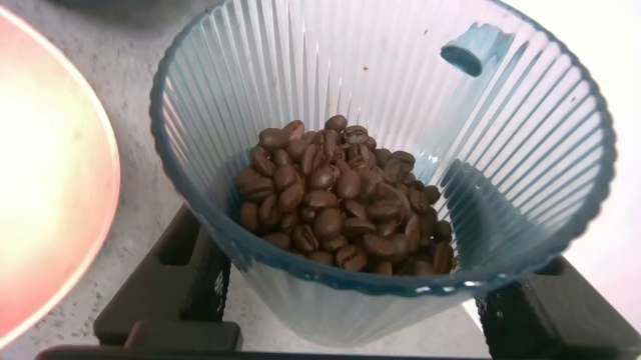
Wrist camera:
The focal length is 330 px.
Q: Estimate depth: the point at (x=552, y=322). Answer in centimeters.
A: ~7.0 cm
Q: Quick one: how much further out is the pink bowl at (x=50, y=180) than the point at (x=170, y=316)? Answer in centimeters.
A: ~9.2 cm
